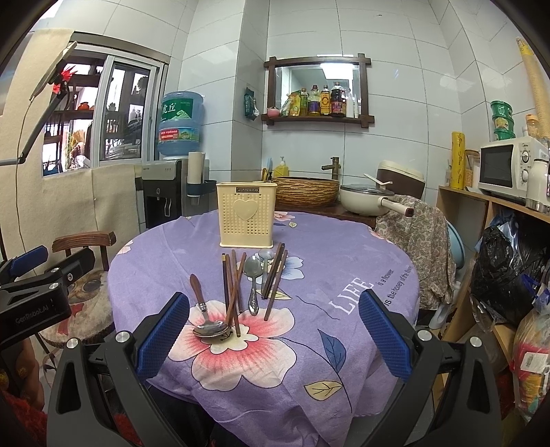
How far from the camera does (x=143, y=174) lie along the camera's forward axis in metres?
1.045

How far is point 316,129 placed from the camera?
130.6cm

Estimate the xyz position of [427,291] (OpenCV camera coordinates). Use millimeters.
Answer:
(772, 298, 833)

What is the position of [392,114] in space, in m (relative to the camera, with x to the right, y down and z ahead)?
(0.784, -0.783, 1.086)

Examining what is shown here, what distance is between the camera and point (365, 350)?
210 millimetres

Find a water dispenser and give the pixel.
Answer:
(168, 192)

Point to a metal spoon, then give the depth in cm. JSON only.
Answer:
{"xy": [253, 275], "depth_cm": 38.2}

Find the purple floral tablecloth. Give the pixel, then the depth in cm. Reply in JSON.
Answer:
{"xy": [343, 275], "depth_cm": 37.7}

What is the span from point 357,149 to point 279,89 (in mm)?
726

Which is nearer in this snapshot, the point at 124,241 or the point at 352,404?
the point at 352,404

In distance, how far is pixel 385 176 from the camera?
103.6 centimetres

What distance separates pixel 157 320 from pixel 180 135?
117.0 centimetres

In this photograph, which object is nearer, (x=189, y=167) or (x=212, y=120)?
(x=189, y=167)

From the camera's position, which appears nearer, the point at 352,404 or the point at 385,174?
the point at 352,404

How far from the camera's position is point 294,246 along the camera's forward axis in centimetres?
53.9

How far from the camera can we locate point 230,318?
0.263m

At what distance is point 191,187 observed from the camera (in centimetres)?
102.5

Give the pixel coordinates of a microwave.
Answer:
[505, 169]

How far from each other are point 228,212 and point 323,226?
1.166 feet

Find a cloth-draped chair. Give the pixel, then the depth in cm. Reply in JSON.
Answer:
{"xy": [416, 240], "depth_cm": 82.8}

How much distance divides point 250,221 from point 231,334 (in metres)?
0.306

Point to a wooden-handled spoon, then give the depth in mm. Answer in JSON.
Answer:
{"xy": [203, 309], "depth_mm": 272}

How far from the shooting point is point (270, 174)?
4.621 ft
